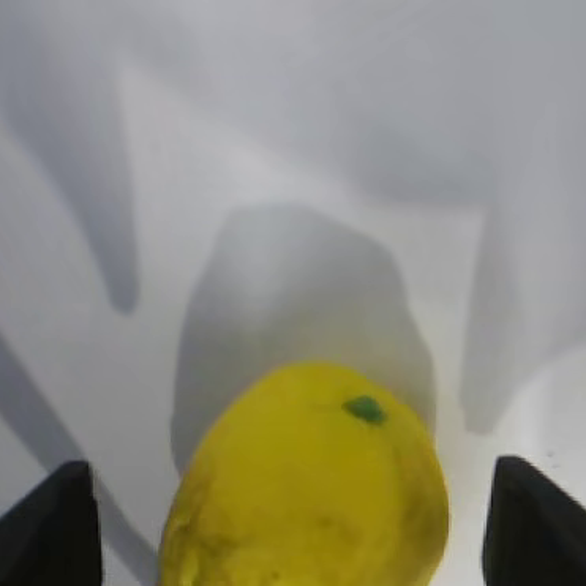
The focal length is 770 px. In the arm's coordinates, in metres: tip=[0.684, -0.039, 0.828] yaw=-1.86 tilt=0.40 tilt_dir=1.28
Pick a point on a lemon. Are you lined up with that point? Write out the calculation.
Lemon: pixel (300, 555)
Spot straight below the gripper: (286, 512)
Gap right in the picture ~ 0.004 m
Gap up in the picture ~ -0.004 m
Picture right, in the arm's axes = (cos(yaw), sin(yaw)) = (cos(-1.86), sin(-1.86)) = (-0.285, -0.958)
Picture up, in the arm's axes = (-sin(yaw), cos(yaw)) = (0.958, -0.285)
Move = gap right * picture right + gap up * picture up = 0.004 * (-0.285, -0.958) + (-0.004) * (0.958, -0.285) = (-0.005, -0.003) m
Target = tip + move = (0.684, -0.039) + (-0.005, -0.003) = (0.679, -0.042) m
Distance to move = sqrt((-0.005)**2 + (-0.003)**2) = 0.006 m
Lined up (within 0.02 m)? 0.006 < 0.02, so yes
